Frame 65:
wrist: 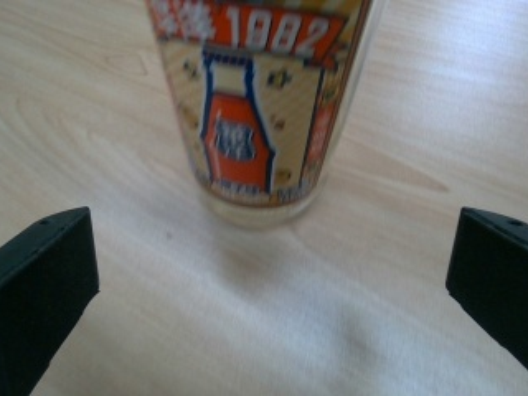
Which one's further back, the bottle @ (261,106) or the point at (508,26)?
the point at (508,26)
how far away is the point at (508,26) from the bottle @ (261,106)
0.21 metres
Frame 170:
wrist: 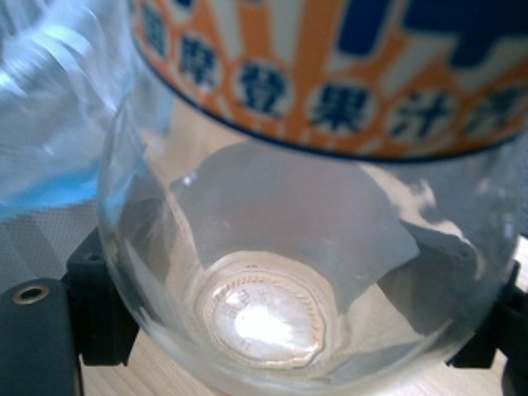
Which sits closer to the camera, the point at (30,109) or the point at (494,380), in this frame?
the point at (30,109)
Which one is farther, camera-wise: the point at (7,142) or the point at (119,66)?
the point at (119,66)
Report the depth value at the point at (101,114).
0.17 metres
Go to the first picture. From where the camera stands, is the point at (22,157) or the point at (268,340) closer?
the point at (268,340)
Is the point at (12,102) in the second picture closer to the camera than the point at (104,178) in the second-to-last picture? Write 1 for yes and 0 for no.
1
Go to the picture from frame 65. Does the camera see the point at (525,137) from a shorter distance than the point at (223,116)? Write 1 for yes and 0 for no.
0
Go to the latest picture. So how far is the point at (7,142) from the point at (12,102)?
0.02 metres
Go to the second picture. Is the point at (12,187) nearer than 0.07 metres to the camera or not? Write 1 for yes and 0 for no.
0
